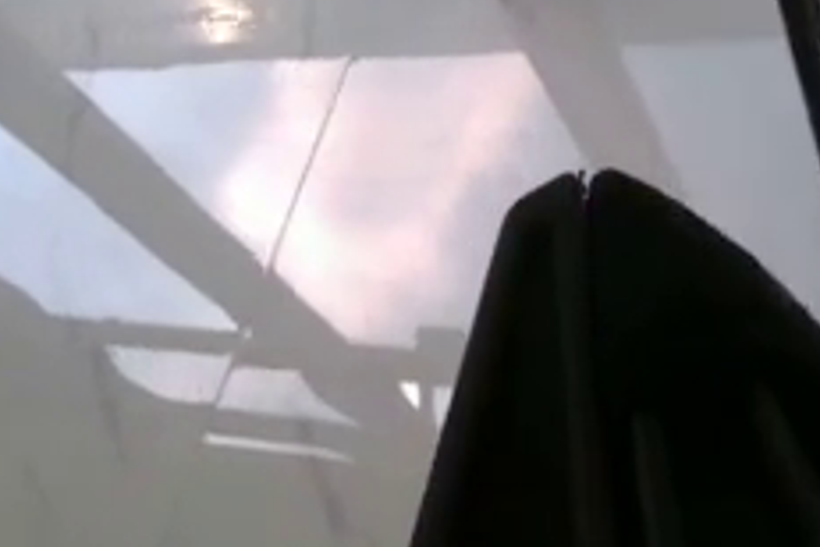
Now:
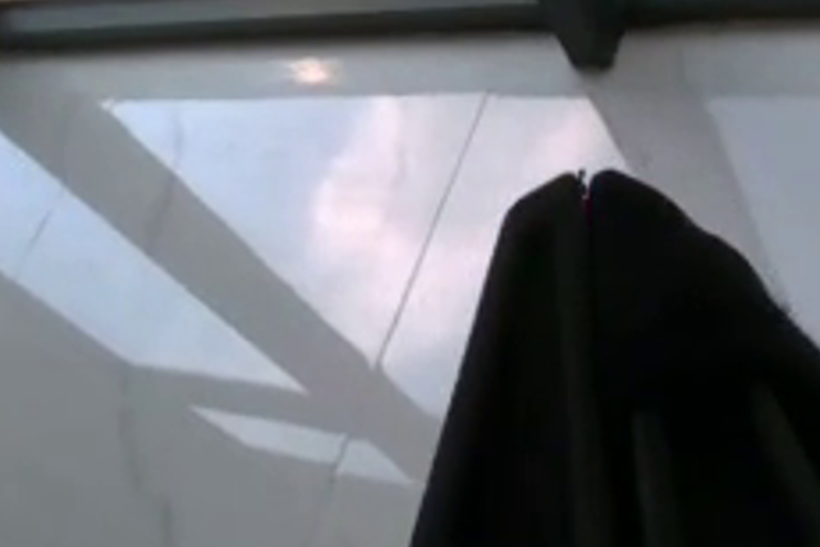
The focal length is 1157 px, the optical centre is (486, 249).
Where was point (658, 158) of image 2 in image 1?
[542, 15]
